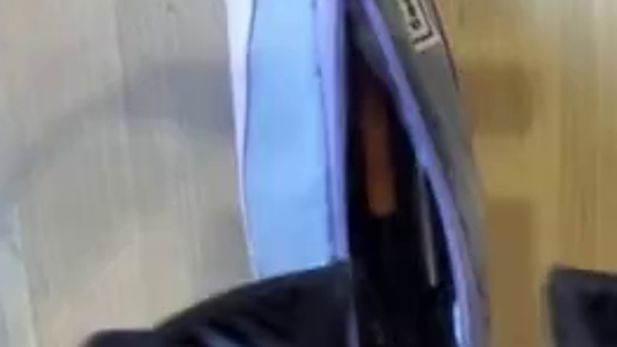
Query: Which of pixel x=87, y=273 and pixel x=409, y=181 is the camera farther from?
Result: Pixel x=87, y=273
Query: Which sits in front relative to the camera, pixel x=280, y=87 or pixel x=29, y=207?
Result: Pixel x=280, y=87
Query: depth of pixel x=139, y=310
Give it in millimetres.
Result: 375 mm
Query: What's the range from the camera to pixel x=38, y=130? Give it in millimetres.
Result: 364 mm
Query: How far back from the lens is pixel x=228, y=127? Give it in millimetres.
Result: 368 mm
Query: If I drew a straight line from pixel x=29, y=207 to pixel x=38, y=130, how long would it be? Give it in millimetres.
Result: 32 mm
